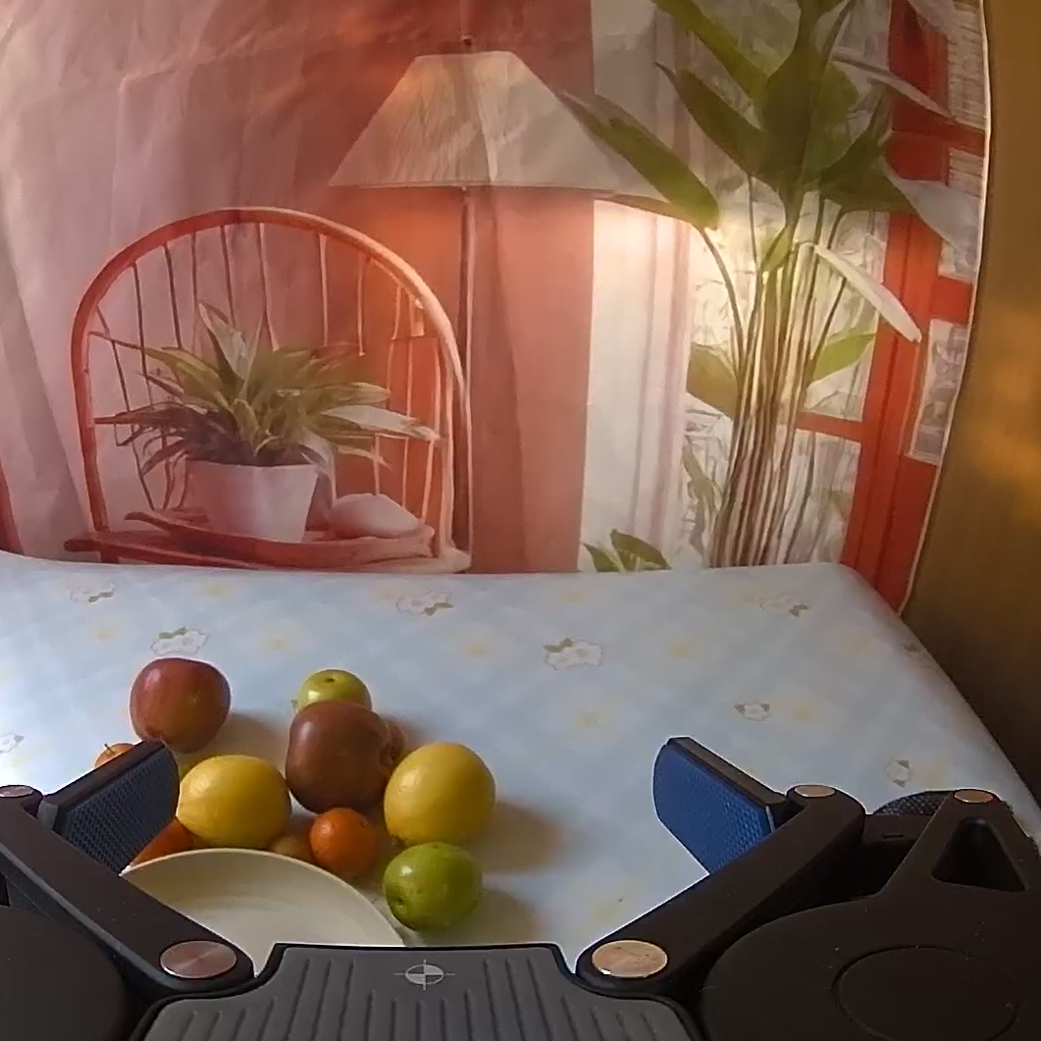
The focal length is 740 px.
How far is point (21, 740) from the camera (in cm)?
46.7
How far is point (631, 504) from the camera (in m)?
0.70
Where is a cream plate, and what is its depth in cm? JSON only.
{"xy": [264, 899], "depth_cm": 35.1}
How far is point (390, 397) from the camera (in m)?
0.66
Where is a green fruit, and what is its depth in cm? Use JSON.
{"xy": [433, 886], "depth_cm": 32.8}
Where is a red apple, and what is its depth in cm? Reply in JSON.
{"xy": [178, 704], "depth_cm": 43.6}
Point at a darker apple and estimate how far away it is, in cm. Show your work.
Position in the image: (342, 756)
Opposite edges: (336, 700), (341, 807)
Span in the image = sqrt((341 - 336)^2 + (807 - 700)^2) = 107 px
Real span ≈ 6.1 cm
Depth = focal length * real span / span in the image = 740 * 6.1 / 107 = 42.2 cm
